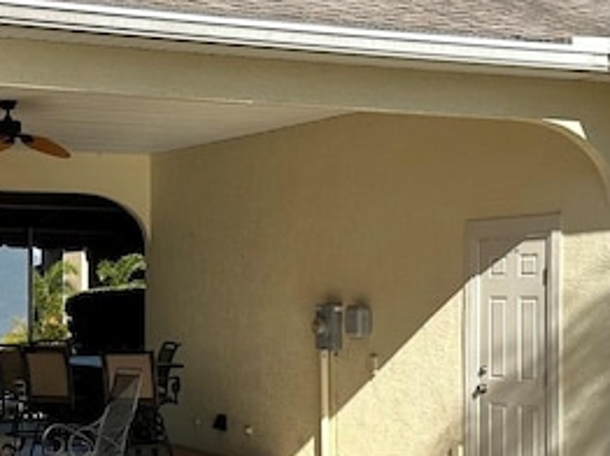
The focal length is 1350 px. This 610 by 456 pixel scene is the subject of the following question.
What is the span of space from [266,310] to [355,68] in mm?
5288

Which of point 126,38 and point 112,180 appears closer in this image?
point 126,38

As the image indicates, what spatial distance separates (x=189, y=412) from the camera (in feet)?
48.9

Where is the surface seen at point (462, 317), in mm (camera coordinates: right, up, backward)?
(1213, -698, -10571)

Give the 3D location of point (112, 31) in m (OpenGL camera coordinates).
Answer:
(-1.04, 1.07, -7.32)

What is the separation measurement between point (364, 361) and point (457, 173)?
6.94 ft

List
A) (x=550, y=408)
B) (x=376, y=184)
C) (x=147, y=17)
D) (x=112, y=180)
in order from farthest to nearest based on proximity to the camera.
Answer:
1. (x=112, y=180)
2. (x=376, y=184)
3. (x=550, y=408)
4. (x=147, y=17)

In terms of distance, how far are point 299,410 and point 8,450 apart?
122 inches

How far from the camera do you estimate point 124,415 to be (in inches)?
421

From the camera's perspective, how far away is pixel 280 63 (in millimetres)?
8240

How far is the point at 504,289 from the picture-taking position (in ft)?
33.3

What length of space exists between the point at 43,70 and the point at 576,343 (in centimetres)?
424

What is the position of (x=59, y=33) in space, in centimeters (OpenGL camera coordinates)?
(-132, 104, -722)

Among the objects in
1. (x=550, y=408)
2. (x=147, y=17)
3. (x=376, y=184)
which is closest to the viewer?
(x=147, y=17)

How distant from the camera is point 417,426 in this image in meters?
11.1

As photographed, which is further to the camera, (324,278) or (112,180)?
(112,180)

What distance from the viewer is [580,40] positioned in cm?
871

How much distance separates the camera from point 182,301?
15.1 metres

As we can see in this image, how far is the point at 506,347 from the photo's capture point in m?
10.1

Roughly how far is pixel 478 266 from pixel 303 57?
2.99 metres

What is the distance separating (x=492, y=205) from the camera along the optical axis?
1033 centimetres

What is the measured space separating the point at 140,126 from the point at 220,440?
11.7 feet
